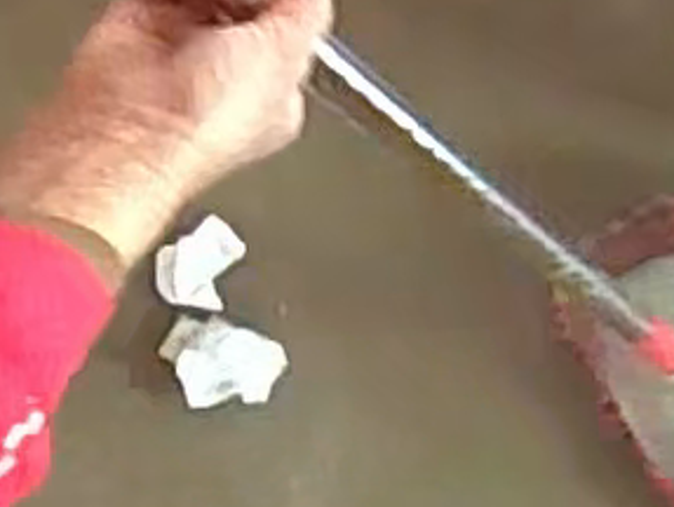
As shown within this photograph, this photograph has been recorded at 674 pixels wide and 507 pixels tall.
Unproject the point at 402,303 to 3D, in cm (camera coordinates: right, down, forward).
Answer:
(5.6, 4.3, 130.5)

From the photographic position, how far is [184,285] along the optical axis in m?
1.293

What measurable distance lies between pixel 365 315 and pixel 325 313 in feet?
0.115

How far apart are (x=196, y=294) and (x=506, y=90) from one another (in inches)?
14.78

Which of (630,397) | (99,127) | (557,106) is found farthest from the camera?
(557,106)

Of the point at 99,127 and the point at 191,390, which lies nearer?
the point at 99,127

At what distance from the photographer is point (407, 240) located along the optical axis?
129.7 cm

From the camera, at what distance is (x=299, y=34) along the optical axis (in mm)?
529

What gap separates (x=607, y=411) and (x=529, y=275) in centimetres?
13.0

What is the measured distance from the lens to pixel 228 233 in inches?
52.30

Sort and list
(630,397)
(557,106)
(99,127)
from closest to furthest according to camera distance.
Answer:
1. (99,127)
2. (630,397)
3. (557,106)

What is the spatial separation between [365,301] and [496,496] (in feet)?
0.654

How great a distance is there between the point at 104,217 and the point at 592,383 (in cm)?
85.5

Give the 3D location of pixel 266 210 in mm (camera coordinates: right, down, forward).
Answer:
(-60, -37, 1321)

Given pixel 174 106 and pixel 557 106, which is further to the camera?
pixel 557 106

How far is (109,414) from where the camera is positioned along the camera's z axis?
1335 mm

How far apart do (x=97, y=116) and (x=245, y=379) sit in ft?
2.594

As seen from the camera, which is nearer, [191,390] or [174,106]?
[174,106]

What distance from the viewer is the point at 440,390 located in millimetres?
1307

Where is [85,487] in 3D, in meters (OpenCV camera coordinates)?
(-0.217, 0.202, 1.332)

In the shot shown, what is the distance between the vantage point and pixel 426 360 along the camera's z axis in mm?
1308

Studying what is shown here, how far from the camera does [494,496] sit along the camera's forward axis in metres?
1.301

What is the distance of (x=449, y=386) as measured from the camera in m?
1.305
